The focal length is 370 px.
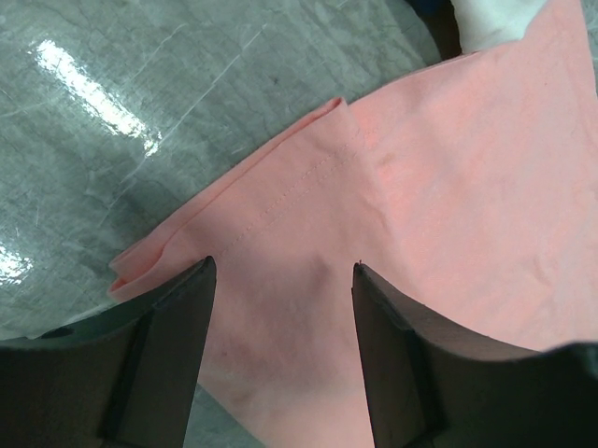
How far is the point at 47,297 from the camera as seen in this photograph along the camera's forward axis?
13.4 cm

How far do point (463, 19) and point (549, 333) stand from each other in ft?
0.888

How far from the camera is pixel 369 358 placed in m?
0.114

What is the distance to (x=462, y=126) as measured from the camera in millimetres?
217

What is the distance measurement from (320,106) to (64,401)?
15.0 centimetres

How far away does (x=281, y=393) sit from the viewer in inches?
7.41

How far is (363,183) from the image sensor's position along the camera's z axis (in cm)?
18.9

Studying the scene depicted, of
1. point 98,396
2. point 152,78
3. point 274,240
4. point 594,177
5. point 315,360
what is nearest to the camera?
point 98,396

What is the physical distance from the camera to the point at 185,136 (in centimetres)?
14.7

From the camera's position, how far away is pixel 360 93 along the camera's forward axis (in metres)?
0.182

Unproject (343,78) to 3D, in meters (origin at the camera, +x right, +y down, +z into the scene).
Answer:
(0.022, -0.072, 0.177)

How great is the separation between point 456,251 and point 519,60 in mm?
130

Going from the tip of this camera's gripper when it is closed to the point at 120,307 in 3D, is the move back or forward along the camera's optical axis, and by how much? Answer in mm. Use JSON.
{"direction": "back", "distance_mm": 56}

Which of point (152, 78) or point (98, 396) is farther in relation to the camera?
point (152, 78)

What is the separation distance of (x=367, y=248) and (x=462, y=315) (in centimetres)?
10.0

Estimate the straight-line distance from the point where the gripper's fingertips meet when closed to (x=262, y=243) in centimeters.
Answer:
2.5

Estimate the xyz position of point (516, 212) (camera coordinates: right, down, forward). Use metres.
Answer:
(0.154, -0.010, 0.256)

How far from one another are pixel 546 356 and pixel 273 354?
15.7 centimetres

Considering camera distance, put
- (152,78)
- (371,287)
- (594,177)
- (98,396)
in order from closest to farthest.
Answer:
(98,396), (371,287), (152,78), (594,177)

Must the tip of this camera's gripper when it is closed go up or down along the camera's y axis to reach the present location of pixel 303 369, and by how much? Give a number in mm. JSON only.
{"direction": "down", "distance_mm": 58}

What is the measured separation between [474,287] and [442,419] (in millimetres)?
209

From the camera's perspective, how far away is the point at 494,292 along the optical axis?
10.23 inches

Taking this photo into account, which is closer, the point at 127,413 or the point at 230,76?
the point at 127,413

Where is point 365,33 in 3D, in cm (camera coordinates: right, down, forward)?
(3.3, -9.5, 17.8)

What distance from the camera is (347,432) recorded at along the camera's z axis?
0.215 m

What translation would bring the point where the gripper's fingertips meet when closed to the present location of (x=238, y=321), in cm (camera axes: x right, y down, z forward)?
(-2.2, 2.7, 2.1)

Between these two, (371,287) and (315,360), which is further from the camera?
(315,360)
